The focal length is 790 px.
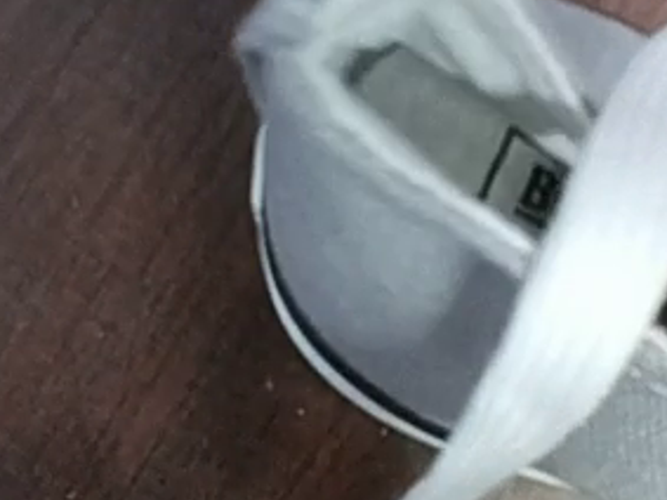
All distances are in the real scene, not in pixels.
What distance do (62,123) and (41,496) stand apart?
6.4cm

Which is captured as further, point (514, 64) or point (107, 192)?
point (107, 192)

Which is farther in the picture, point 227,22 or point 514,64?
point 227,22

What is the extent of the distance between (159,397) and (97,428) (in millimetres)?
12

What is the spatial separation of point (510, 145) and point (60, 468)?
0.09 metres

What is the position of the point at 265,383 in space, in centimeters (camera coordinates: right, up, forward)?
(-1.1, -2.1, 12.7)

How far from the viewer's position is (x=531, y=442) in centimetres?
6.6

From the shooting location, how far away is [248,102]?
0.421 ft

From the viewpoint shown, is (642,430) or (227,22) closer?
(642,430)

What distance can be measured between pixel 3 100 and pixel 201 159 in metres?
0.04

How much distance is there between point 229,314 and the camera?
127mm

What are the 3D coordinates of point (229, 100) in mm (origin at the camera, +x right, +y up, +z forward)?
(-17, 25, 129)

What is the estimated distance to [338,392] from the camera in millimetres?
127

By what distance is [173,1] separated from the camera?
12.9cm

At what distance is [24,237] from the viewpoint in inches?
5.03

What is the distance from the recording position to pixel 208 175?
12.8 centimetres

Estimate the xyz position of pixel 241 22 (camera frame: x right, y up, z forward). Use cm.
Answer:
(-1.6, 3.8, 12.9)

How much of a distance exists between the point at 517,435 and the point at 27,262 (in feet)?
0.30

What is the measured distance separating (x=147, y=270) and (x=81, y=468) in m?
0.04

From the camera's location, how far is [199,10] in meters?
0.13

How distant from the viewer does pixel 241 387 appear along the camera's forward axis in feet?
0.41
